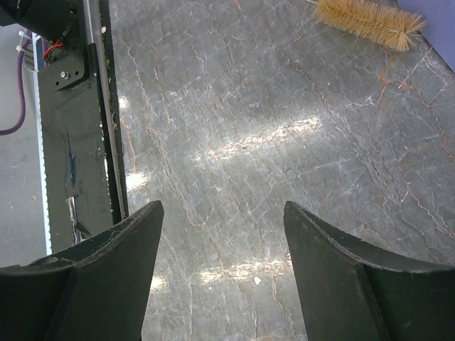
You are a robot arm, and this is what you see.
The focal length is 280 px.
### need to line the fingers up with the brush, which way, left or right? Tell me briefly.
The brush is positioned to the gripper's right.

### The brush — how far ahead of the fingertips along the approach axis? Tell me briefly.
The approach-axis offset between the TCP and the brush is 14.8 centimetres.

